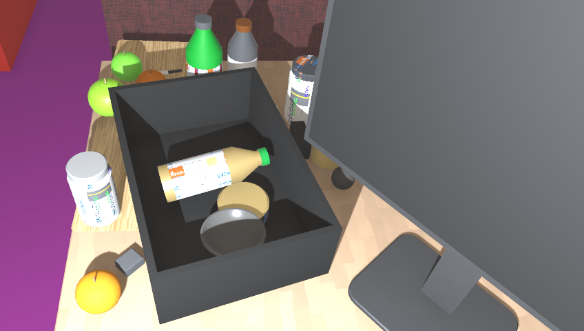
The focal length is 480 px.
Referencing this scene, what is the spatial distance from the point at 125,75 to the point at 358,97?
0.559m

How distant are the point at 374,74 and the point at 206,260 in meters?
0.311

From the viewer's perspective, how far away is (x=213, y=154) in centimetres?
77.4

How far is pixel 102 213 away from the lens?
73.5 centimetres

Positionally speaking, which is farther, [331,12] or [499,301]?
[499,301]

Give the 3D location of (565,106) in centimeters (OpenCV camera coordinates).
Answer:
(24.9, -5.4, 43.8)

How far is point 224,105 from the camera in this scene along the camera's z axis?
3.016 ft

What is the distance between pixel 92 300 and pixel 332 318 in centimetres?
33.2

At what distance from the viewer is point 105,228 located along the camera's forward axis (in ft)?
2.498

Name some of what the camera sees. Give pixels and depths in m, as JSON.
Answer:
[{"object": "bottle", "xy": [209, 171], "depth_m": 0.760}, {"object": "block", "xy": [129, 262], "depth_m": 0.706}, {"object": "jar", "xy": [93, 188], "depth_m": 0.690}, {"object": "bowl", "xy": [232, 231], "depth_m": 0.742}]

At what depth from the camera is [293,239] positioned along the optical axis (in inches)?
25.29

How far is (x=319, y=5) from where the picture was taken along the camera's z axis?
1.225 meters

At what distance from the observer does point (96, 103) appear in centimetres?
88.6

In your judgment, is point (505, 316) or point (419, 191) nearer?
point (419, 191)

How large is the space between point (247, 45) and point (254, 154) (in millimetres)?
241

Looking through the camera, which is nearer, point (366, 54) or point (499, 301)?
point (366, 54)

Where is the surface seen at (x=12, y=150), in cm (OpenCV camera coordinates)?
(-106.8, -5.7, 183.9)

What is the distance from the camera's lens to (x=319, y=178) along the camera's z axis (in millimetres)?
885
